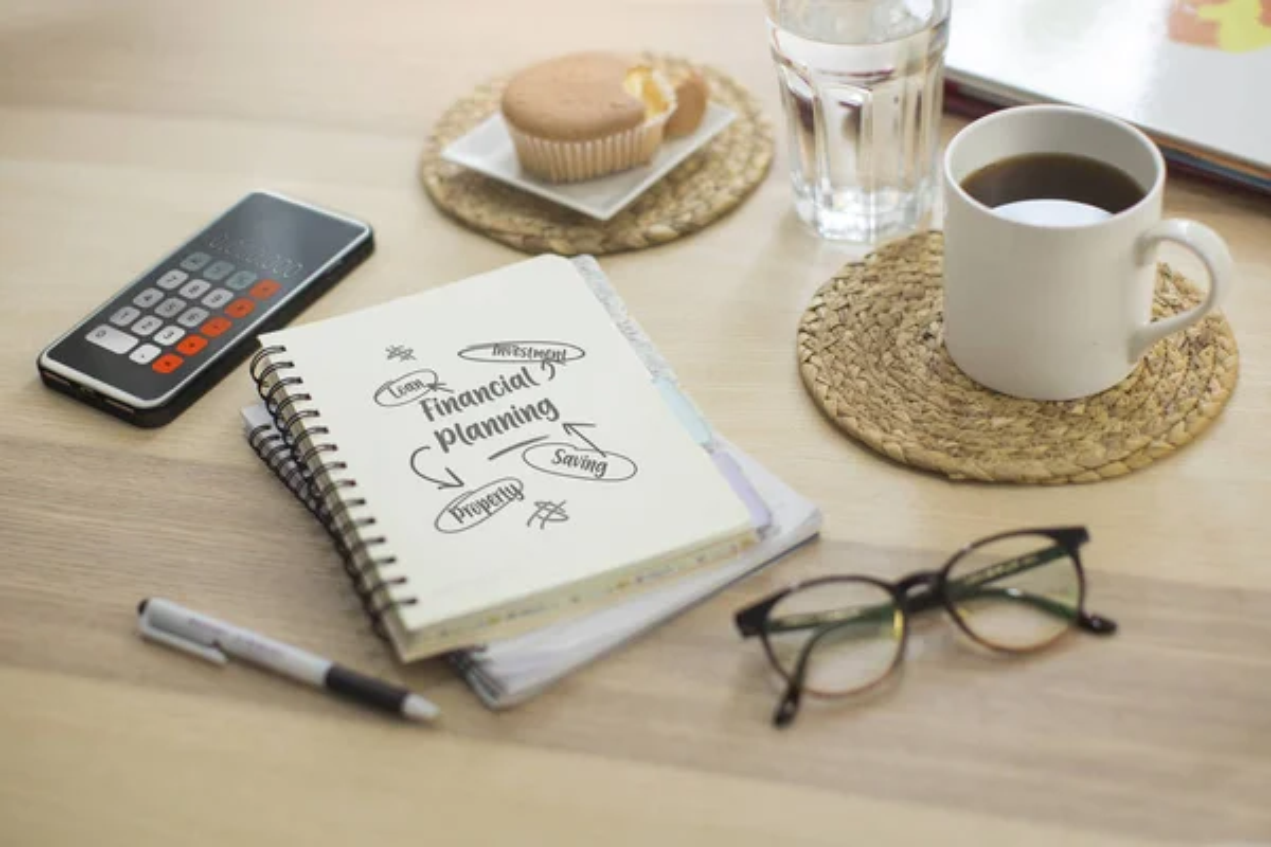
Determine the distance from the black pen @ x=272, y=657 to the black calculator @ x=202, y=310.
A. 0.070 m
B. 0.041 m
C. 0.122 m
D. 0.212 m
D

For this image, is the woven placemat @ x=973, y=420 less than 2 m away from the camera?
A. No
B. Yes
B

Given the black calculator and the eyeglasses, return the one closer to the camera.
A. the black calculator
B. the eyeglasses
B

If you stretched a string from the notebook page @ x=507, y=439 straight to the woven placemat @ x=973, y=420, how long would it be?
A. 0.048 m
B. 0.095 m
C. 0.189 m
C

